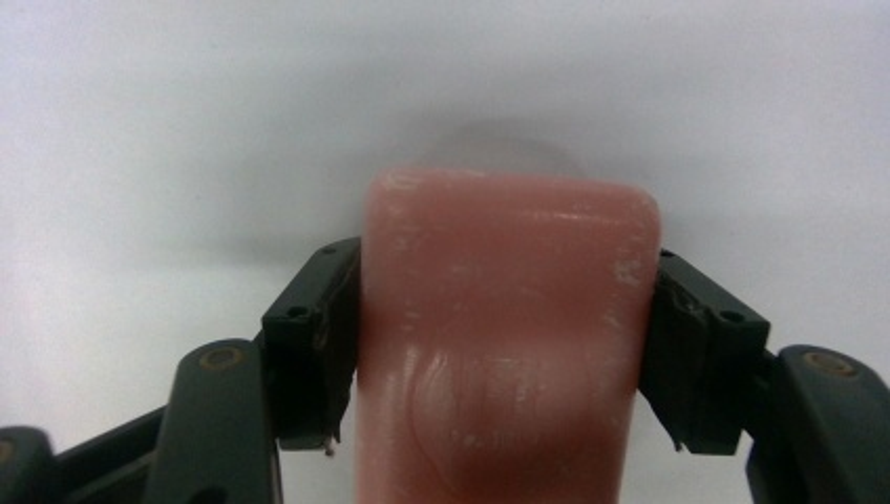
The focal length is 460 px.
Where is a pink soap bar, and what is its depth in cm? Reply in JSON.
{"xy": [511, 257], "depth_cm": 6.5}
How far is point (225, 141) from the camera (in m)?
0.099
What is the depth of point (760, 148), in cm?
10.4
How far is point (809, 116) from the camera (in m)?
0.102
